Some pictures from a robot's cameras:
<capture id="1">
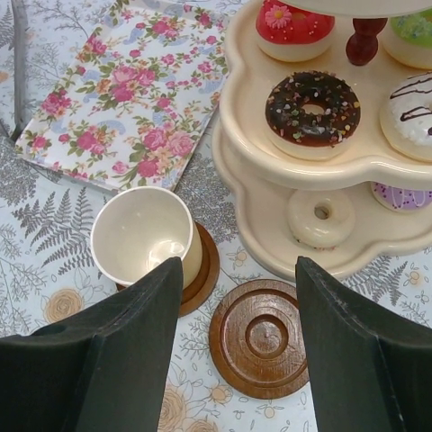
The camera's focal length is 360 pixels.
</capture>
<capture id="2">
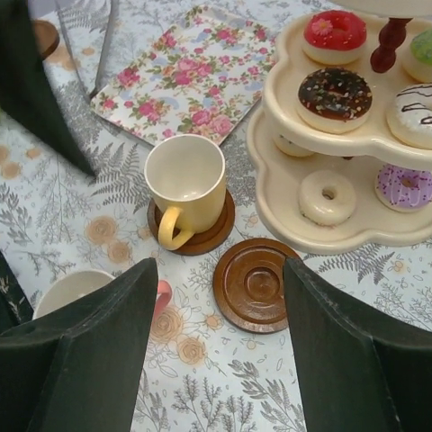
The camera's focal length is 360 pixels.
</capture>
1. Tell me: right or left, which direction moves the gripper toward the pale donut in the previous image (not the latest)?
Right.
